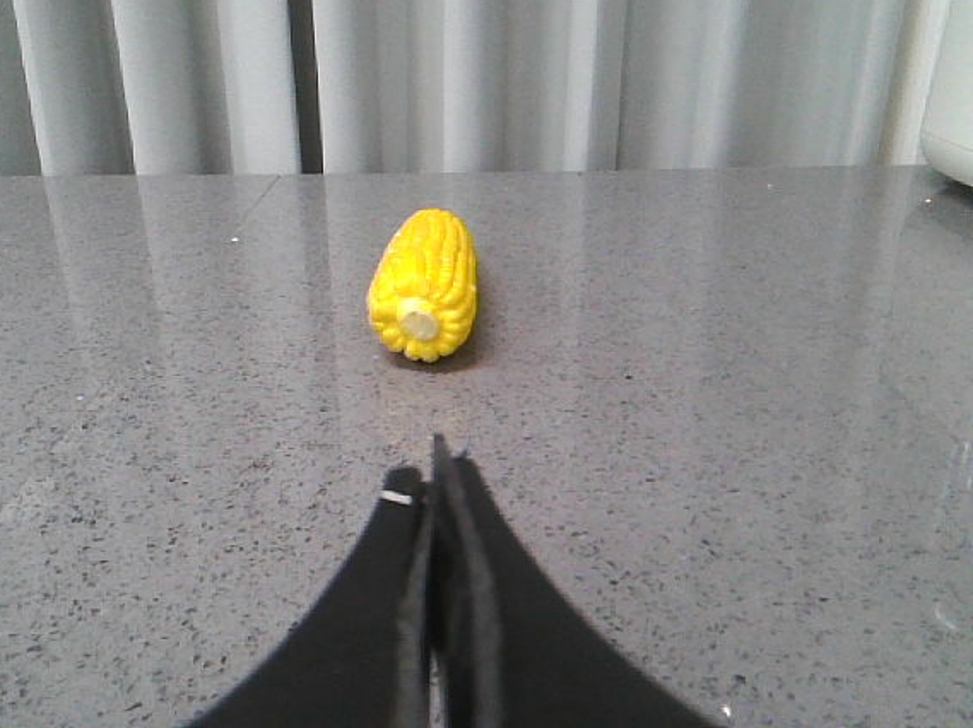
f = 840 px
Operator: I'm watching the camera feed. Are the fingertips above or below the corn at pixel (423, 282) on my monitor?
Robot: below
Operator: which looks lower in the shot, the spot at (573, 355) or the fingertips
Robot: the fingertips
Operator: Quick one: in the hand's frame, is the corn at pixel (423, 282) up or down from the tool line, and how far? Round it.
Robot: 6 cm down
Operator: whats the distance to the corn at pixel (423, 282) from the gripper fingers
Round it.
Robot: ~27 cm
